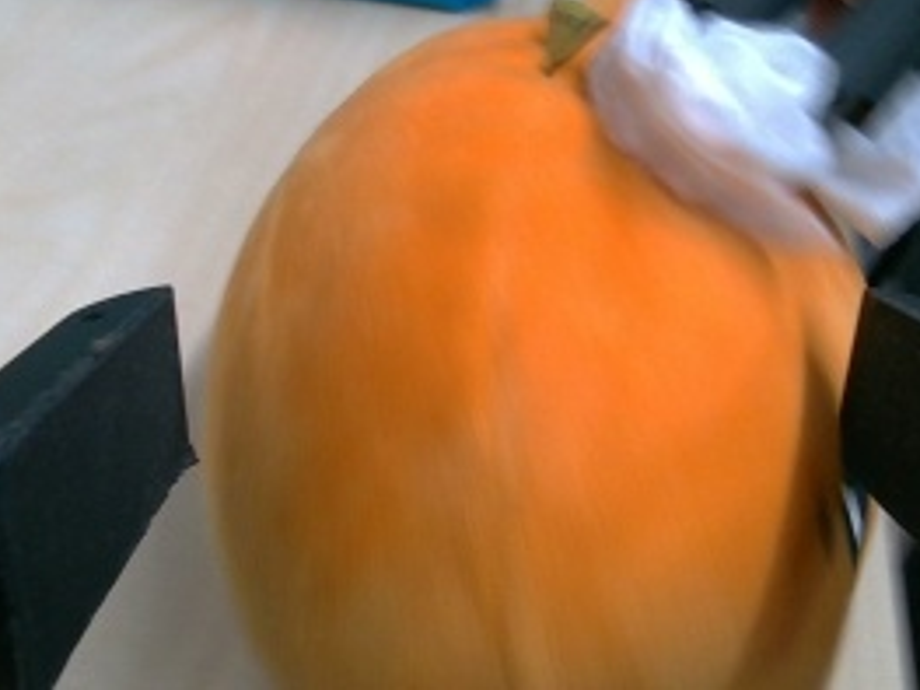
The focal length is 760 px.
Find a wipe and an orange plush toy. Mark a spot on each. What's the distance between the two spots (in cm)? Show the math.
Wipe: pixel (708, 85), depth ≈ 9.8 cm
Orange plush toy: pixel (529, 362), depth ≈ 9.1 cm
Gap across the image ≈ 4.2 cm
Depth gap = 9.8 - 9.1 = 0.7 cm
Distance = √(gap across the image² + depth gap²) = √(4.2² + 0.7²) = 4.3 cm
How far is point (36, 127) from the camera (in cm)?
22.2
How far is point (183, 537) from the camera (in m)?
0.16
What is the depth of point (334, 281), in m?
0.10
